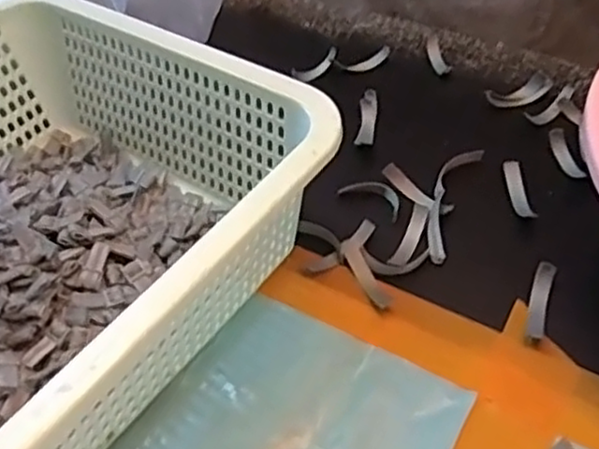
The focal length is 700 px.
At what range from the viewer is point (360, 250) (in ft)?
1.384

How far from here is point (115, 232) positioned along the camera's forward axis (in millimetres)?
410

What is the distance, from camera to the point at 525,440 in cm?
34.0

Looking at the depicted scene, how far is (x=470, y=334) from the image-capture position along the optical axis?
15.10 inches

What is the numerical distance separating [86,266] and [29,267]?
0.096ft

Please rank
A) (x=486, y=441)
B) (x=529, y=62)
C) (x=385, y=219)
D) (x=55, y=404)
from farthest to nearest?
1. (x=529, y=62)
2. (x=385, y=219)
3. (x=486, y=441)
4. (x=55, y=404)

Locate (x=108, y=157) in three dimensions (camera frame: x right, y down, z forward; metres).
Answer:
(-0.132, -0.046, 0.486)

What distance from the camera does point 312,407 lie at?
358 millimetres

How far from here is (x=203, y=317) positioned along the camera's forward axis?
35.1cm

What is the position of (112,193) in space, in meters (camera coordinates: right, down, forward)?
(-0.118, -0.020, 0.443)

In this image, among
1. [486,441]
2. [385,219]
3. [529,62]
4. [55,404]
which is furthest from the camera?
[529,62]

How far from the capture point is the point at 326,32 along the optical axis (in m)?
0.595

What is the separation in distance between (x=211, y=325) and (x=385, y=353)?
94 millimetres

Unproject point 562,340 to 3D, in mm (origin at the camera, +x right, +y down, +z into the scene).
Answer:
(142, 62, 378)

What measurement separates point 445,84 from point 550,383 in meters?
0.257

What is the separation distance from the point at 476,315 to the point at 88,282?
21.5 cm

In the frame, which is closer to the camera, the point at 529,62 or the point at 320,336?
the point at 320,336

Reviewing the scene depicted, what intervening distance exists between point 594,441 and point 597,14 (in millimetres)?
318

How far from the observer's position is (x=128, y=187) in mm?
454

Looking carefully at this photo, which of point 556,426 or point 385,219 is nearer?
point 556,426

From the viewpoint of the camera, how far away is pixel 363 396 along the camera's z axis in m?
0.361

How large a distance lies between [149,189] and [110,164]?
4.5 cm

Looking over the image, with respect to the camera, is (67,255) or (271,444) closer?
(271,444)
